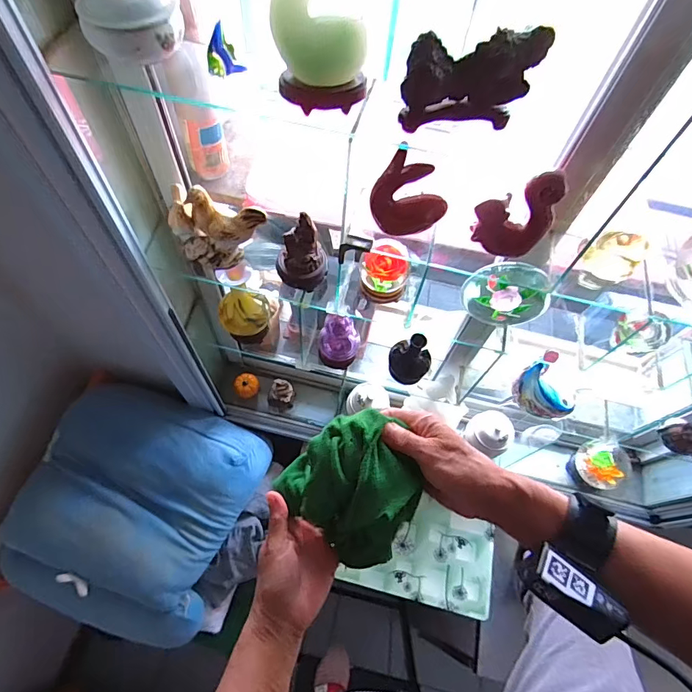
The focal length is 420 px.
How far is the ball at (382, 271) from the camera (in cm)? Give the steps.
Edge pixels: (384, 238), (384, 303)
Real size ~ 9.5 cm
Size in the image = 303 - 238 = 65 px
Depth = focal length * real size / size in the image = 420 * 9.5 / 65 = 61.4 cm
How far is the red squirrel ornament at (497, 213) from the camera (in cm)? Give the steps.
Edge pixels: (470, 239), (565, 193)
Real size ~ 11.6 cm
Size in the image = sqrt((565 - 470)**2 + (239 - 193)**2) = 106 px
Depth = focal length * real size / size in the image = 420 * 11.6 / 106 = 46.0 cm
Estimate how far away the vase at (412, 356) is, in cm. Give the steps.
Edge pixels: (413, 334), (412, 384)
Real size ~ 9.1 cm
Size in the image = sqrt((413 - 412)**2 + (384 - 334)**2) = 50 px
Depth = focal length * real size / size in the image = 420 * 9.1 / 50 = 76.4 cm
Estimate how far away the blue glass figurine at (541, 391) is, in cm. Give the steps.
Edge pixels: (547, 351), (547, 419)
Real size ~ 12.3 cm
Size in the image = 419 - 351 = 68 px
Depth = focal length * real size / size in the image = 420 * 12.3 / 68 = 76.0 cm
